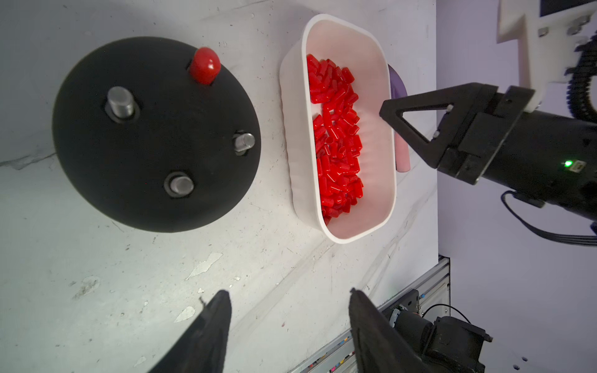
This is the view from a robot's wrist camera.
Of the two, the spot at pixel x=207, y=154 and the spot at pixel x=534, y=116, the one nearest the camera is the spot at pixel x=207, y=154.
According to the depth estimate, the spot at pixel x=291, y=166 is 26.9 centimetres from the camera.
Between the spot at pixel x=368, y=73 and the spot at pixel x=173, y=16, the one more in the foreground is the spot at pixel x=173, y=16.
